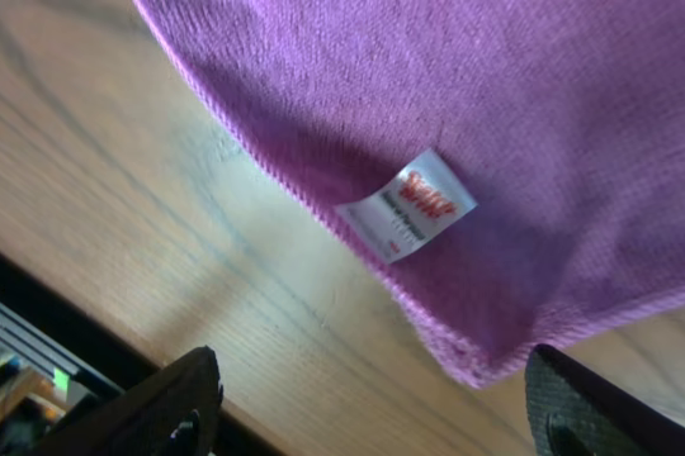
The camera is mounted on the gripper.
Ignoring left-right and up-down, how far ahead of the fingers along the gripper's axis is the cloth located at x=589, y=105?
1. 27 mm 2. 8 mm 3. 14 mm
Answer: 1. 27 mm
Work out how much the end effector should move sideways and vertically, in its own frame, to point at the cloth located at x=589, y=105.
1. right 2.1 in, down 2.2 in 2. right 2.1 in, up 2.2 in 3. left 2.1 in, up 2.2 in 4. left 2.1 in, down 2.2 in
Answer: 2. right 2.1 in, up 2.2 in
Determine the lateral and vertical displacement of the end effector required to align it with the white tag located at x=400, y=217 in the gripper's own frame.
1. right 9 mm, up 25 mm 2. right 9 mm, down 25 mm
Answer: 1. right 9 mm, up 25 mm
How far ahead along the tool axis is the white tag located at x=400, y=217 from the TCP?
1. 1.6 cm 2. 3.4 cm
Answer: 2. 3.4 cm
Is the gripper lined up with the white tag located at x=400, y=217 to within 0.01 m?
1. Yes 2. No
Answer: 2. No
